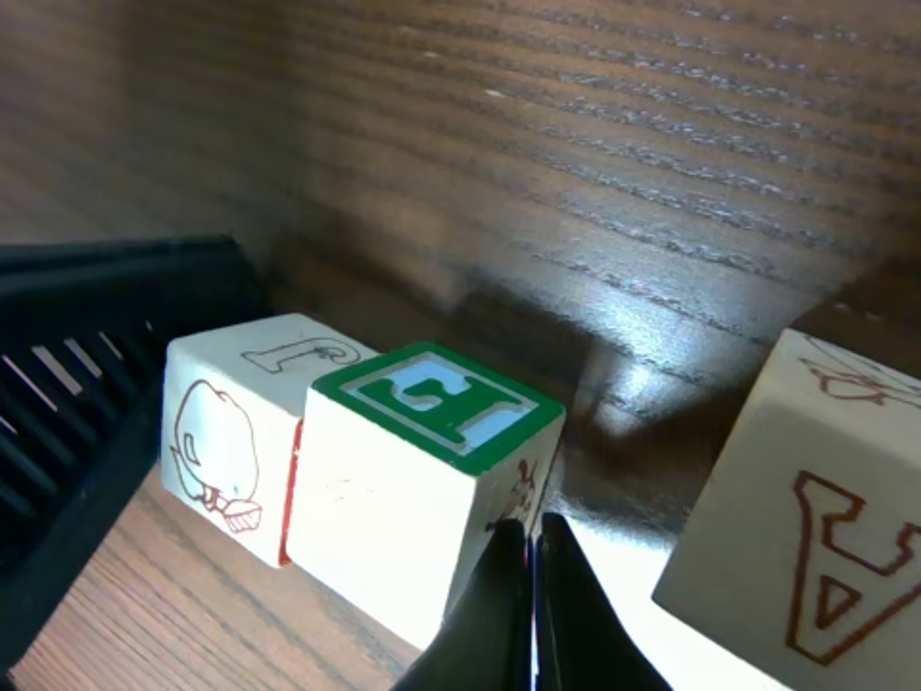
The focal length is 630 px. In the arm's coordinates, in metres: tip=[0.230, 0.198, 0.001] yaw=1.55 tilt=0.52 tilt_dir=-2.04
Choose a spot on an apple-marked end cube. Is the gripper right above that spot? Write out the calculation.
Apple-marked end cube: at (244, 367)
Where the gripper would land: (565, 523)
Offset right in the image ≈ -0.049 m
Offset up in the image ≈ 0.028 m
Image right, in the arm's axes = (cos(yaw), sin(yaw)) = (cos(1.55), sin(1.55)) = (0.021, 1.000)
Image up, in the arm's axes = (-sin(yaw), cos(yaw)) = (-1.000, 0.021)
Move = offset right * image right + offset up * image up = -0.049 * (0.021, 1.000) + 0.028 * (-1.000, 0.021) = (-0.029, -0.048) m
New position = tip + move = (0.230, 0.198) + (-0.029, -0.048) = (0.201, 0.150) m
Length of the move = sqrt((-0.029)^2 + (-0.048)^2) = 0.056 m
Lined up (within 0.02 m)? 0.056 >= 0.02, so no
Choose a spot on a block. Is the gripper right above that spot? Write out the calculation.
Block: at (897, 549)
Where the gripper would land: (565, 523)
Offset right in the image ≈ 0.047 m
Offset up in the image ≈ 0.024 m (measured parallel to the ground, though from here the point appears below the landing spot)
Image right, in the arm's axes = (cos(yaw), sin(yaw)) = (cos(1.55), sin(1.55)) = (0.021, 1.000)
Image up, in the arm's axes = (-sin(yaw), cos(yaw)) = (-1.000, 0.021)
Move = offset right * image right + offset up * image up = 0.047 * (0.021, 1.000) + 0.024 * (-1.000, 0.021) = (-0.023, 0.048) m
New position = tip + move = (0.230, 0.198) + (-0.023, 0.048) = (0.207, 0.246) m
Length of the move = sqrt((-0.023)^2 + 0.048^2) = 0.053 m
Lined up (within 0.02 m)? 0.053 >= 0.02, so no
